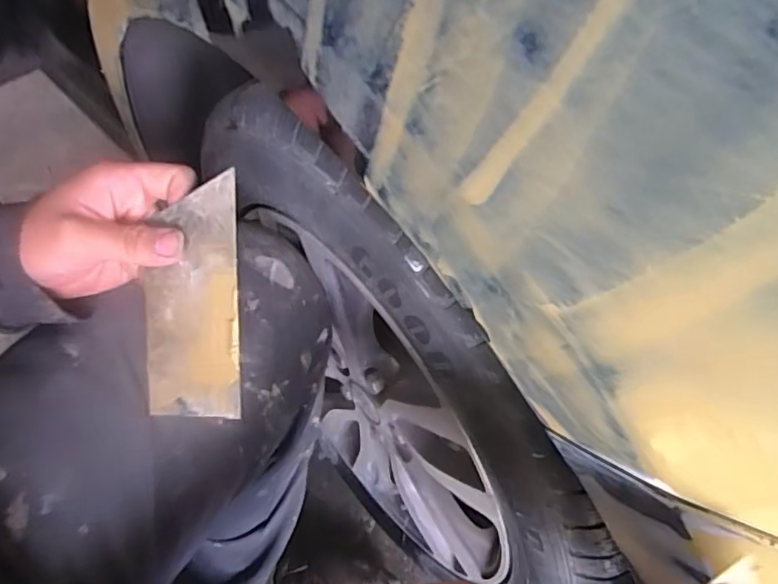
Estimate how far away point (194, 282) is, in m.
0.361
